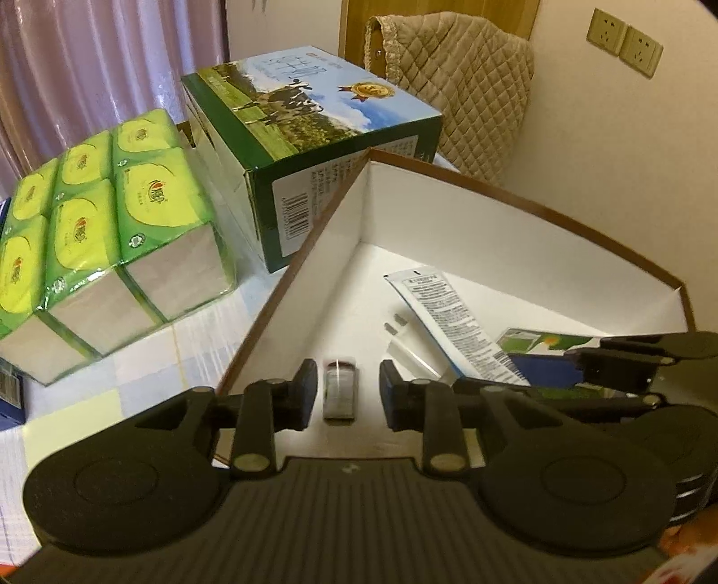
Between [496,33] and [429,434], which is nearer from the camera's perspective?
[429,434]

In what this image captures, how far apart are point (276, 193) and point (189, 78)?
25.0cm

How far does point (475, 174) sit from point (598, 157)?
0.308 metres

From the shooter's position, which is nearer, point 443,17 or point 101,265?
point 101,265

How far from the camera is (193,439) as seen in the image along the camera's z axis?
2.54 inches

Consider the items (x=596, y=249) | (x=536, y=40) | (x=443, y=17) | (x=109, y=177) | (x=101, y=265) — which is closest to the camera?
(x=101, y=265)

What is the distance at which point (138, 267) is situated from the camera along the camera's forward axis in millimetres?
213

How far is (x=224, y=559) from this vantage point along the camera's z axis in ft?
0.114

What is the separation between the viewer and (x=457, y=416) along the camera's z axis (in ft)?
0.258

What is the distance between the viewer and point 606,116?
1.602 ft

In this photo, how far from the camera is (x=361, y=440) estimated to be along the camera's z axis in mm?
234

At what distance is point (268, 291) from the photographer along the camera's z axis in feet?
1.008

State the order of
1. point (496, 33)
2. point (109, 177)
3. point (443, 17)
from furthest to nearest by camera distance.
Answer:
point (496, 33)
point (443, 17)
point (109, 177)

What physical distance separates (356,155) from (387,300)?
13.3 cm

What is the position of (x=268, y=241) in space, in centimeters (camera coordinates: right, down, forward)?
(-7.1, -3.8, 28.2)

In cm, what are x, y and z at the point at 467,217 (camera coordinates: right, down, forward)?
(10.0, -5.8, 27.0)

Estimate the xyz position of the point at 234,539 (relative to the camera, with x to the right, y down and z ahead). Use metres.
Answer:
(-0.018, 0.040, 0.039)

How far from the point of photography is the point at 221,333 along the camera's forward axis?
0.279 meters

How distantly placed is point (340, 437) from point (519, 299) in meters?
0.225

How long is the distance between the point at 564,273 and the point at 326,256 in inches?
8.64

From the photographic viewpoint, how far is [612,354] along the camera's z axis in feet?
0.428

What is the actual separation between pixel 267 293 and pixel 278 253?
0.038 meters

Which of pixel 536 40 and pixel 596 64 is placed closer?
pixel 596 64
